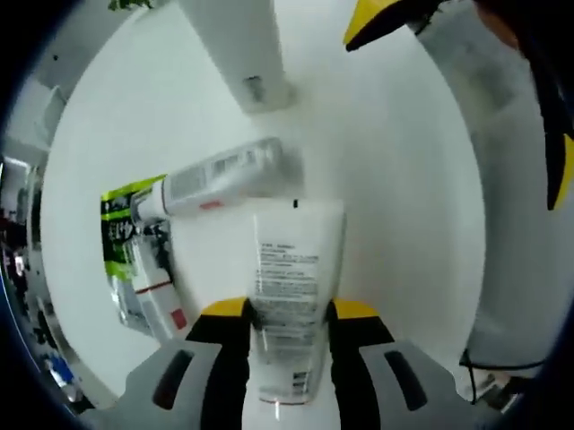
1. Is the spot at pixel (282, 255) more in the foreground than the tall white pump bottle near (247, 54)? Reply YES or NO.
NO
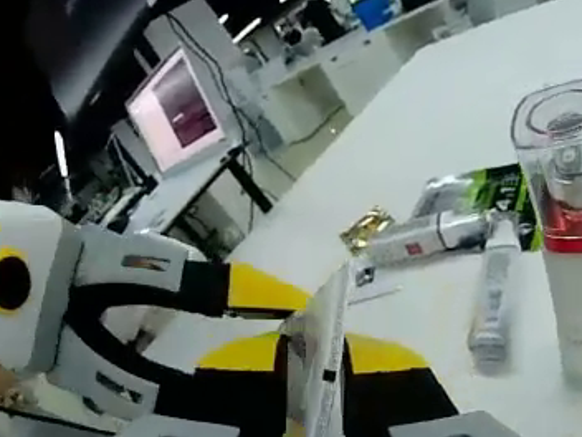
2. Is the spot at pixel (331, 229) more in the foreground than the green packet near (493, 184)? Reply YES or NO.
NO
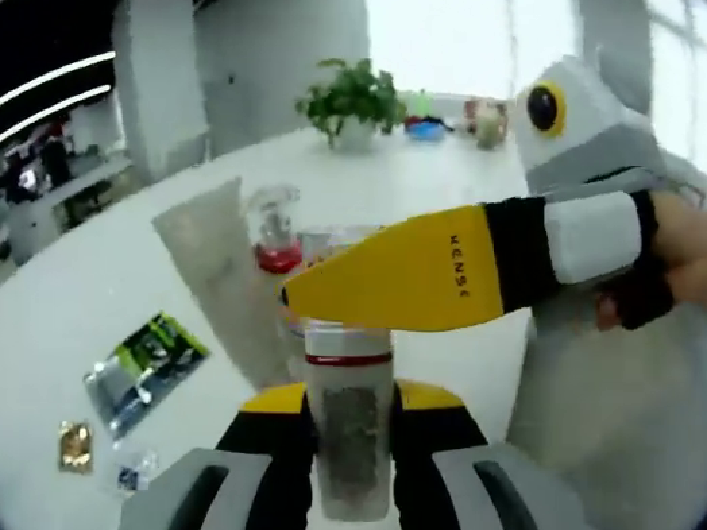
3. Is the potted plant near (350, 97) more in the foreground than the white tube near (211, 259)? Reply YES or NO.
NO
